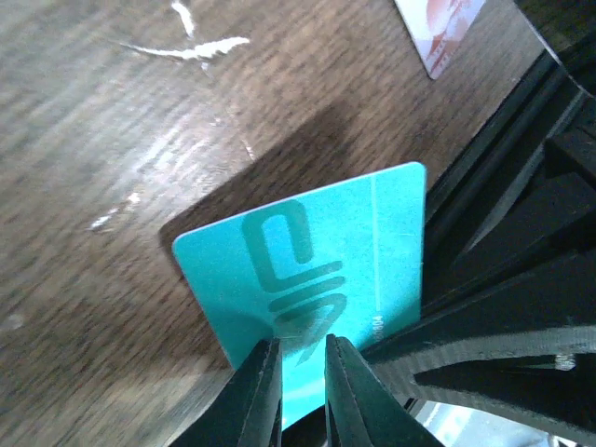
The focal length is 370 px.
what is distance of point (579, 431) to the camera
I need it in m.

0.10 meters.

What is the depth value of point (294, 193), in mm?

Depth: 89 millimeters.

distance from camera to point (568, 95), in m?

0.18 meters or so.

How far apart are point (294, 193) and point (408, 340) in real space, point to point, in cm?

About 5 centimeters apart.

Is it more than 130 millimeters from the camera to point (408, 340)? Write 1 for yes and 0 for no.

0

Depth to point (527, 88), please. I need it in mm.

Maybe 153 millimeters.

